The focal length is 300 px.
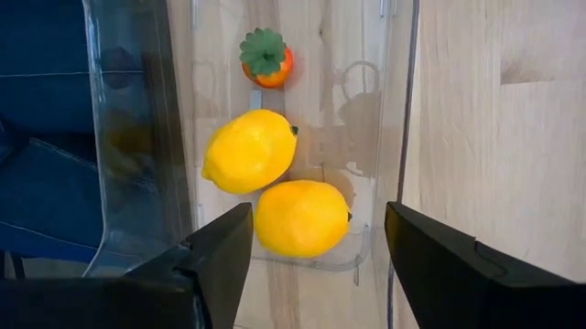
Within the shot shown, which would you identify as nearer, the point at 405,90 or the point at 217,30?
the point at 405,90

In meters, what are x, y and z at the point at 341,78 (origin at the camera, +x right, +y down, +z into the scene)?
(0.035, -0.062, 0.213)

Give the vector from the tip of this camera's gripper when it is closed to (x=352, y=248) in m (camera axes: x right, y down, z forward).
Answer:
(0.036, 0.046, 0.123)

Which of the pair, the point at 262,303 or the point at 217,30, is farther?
the point at 262,303

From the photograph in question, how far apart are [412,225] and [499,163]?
14.8 centimetres

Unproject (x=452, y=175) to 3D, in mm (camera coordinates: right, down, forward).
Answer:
(110, 7, 203)

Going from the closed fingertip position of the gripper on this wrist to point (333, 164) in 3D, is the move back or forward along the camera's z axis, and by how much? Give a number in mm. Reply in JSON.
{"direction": "forward", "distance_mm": 116}

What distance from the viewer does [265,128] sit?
18.9 cm

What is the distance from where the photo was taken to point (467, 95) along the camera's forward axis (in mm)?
193

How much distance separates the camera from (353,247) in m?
0.232

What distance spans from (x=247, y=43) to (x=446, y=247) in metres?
0.166

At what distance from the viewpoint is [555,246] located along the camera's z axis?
193mm

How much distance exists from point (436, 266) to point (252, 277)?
21.3 cm

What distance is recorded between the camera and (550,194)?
0.189 m

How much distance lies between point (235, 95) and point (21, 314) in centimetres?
21.3

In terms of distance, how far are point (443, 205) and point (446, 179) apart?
1.8 centimetres

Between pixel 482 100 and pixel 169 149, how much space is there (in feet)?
0.797

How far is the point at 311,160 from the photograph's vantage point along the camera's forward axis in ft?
0.753

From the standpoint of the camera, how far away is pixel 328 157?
0.226 metres

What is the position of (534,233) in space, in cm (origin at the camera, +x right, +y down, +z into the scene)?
(16.0, 4.5, 19.5)

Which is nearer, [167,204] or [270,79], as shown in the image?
[270,79]

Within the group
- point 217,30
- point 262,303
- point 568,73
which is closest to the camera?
point 568,73

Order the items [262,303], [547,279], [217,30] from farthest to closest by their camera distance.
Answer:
[262,303] > [217,30] > [547,279]

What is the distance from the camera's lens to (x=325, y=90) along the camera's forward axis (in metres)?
0.218

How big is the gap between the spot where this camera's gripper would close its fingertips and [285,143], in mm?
92

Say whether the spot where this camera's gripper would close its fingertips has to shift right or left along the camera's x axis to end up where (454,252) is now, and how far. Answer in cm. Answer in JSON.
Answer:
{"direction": "right", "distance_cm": 2.7}

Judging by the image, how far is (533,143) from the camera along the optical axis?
0.187 metres
